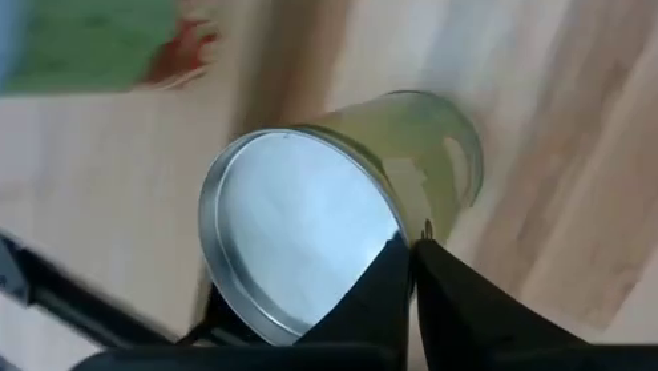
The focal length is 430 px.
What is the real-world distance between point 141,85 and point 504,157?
16.3 centimetres

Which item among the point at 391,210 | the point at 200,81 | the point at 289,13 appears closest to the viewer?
the point at 391,210

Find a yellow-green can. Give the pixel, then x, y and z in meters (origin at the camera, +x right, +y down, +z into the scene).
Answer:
[339,208], at (0.003, 0.006, 0.122)

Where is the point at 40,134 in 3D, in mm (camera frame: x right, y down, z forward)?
(-160, -28, 256)

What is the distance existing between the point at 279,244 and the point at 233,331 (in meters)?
0.15

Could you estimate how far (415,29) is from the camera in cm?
20.2

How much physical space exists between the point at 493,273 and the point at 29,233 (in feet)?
0.89

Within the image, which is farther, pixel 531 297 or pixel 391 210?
pixel 531 297

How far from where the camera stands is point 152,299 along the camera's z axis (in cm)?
24.3

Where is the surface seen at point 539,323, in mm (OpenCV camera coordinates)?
(32, 21, 62)

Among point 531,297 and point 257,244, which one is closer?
point 257,244

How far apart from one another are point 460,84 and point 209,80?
4.56 inches

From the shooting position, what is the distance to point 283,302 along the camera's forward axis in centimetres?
13.8

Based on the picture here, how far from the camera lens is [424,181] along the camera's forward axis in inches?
5.05

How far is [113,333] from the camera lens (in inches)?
12.95

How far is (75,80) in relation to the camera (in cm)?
15.8

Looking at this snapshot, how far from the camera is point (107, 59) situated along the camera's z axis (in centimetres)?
16.3

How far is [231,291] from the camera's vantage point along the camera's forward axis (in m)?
0.14
